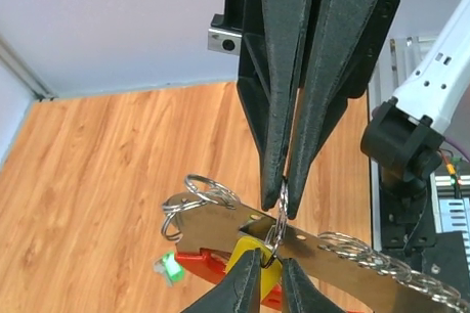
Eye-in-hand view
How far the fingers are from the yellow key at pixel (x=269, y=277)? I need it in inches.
0.3 in, roughly.
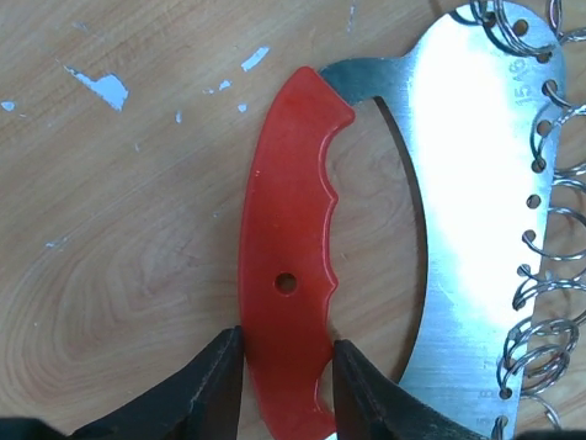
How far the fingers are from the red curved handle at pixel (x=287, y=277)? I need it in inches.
0.9 in, roughly.
